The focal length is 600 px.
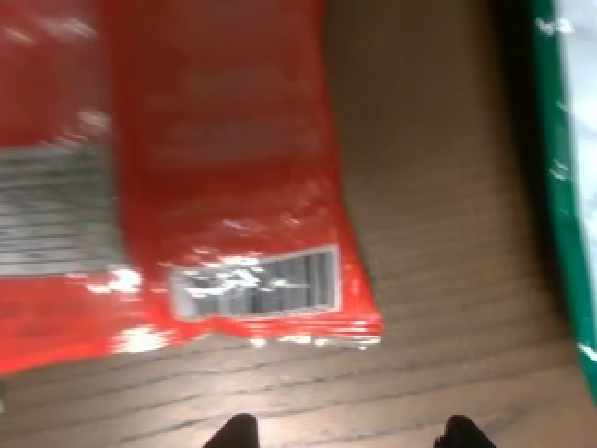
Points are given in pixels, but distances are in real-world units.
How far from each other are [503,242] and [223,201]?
0.09 metres

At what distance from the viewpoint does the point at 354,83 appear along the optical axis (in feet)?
0.57

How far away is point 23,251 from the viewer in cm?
14.3

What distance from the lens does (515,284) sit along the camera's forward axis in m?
0.19

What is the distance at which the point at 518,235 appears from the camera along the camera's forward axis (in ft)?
0.61

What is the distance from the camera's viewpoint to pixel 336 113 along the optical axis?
0.17m

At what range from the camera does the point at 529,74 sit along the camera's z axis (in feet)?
0.59

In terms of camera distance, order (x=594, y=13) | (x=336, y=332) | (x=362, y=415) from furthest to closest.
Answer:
(x=362, y=415)
(x=336, y=332)
(x=594, y=13)

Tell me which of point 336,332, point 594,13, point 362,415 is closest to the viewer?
point 594,13

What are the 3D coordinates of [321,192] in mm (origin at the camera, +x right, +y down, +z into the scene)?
(6, -8, 150)

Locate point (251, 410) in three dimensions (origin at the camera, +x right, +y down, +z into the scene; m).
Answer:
(-0.014, 0.057, 0.183)

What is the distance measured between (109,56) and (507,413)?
0.524 feet

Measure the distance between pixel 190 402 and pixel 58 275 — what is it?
0.06 meters

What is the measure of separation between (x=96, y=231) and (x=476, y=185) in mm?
109

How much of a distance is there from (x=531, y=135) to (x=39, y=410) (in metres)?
0.17

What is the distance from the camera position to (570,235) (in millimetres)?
149

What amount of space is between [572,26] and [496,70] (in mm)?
41

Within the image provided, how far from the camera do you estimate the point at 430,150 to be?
17.8 cm

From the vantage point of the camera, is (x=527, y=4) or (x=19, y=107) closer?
(x=19, y=107)

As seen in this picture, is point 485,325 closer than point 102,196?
No

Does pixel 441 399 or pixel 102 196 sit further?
pixel 441 399

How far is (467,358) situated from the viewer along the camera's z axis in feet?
0.62

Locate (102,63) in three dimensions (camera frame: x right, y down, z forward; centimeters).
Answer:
(-4.3, -3.5, 13.6)
